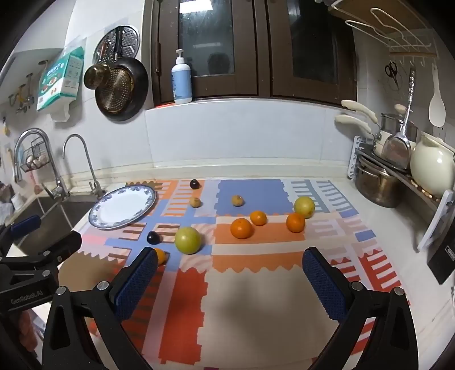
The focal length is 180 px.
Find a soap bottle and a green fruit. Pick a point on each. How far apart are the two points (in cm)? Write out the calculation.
Soap bottle: pixel (181, 71), depth ~ 40.9 cm
Green fruit: pixel (188, 239), depth ~ 28.4 cm
Offset in the image plane ~ 44.8 cm
Depth offset = 40.9 - 28.4 = 12.5 cm
Straight-line distance = sqrt(offset in the image plane**2 + depth offset**2) = sqrt(44.8**2 + 12.5**2) = 46.5 cm
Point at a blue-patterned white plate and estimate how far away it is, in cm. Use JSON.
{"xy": [121, 207], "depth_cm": 42.9}
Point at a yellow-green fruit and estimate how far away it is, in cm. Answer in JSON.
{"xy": [304, 206], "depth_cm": 35.3}
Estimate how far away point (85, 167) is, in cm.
56.5
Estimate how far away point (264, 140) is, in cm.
51.8
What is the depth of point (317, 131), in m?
0.491
